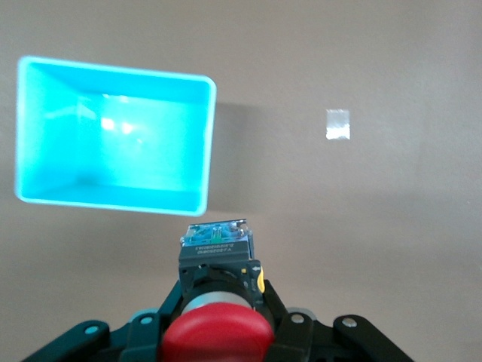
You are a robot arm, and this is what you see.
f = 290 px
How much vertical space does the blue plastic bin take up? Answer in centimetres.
6.9
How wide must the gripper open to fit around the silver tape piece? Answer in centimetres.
2.3
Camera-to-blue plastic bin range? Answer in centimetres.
28.9
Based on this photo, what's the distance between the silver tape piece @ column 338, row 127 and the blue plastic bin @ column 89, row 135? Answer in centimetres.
25.4
